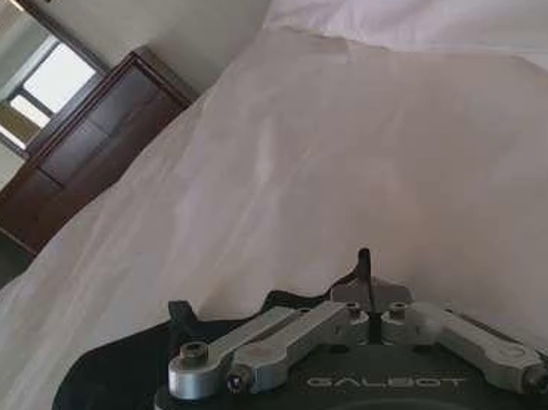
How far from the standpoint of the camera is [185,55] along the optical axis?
3.303m

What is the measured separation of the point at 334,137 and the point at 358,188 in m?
0.095

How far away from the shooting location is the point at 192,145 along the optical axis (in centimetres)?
77.6

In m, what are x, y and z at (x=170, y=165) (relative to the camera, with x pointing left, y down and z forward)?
(0.156, -0.061, 0.910)

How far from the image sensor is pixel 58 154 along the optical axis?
2952 millimetres

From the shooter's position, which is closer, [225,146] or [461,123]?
[461,123]

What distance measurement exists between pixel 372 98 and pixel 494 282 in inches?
9.36

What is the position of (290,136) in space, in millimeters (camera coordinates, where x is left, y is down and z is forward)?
(-14, -58, 485)

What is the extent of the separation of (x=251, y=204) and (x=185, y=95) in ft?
8.458

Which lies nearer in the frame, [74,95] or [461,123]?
[461,123]

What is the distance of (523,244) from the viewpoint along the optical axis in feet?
0.620

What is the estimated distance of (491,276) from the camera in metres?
0.192

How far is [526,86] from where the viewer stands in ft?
0.825

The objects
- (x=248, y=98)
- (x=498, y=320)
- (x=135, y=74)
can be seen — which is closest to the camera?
(x=498, y=320)

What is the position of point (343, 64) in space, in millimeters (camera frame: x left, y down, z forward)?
(-71, -143, 576)

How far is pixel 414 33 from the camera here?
0.354 m

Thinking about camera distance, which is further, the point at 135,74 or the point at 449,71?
the point at 135,74

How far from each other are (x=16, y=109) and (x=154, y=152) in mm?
2398

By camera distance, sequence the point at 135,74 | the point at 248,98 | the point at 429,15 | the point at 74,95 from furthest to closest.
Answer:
the point at 74,95
the point at 135,74
the point at 248,98
the point at 429,15

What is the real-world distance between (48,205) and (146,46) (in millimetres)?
1008

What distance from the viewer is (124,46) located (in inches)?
128.35

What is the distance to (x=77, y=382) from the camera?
0.365m

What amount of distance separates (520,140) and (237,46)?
3.222m
